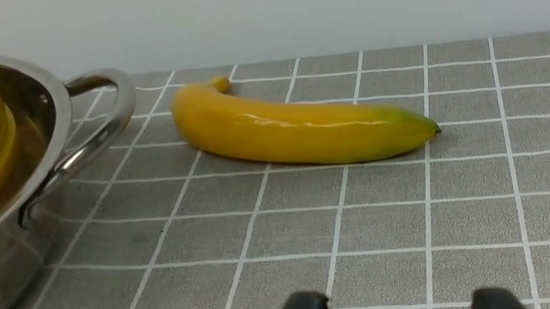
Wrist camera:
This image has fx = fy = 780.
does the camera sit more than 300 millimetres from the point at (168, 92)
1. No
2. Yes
2
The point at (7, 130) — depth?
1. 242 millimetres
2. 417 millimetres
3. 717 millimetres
2
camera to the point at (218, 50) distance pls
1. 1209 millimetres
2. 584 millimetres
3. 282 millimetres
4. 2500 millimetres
2
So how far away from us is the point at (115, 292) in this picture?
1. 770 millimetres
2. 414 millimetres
2
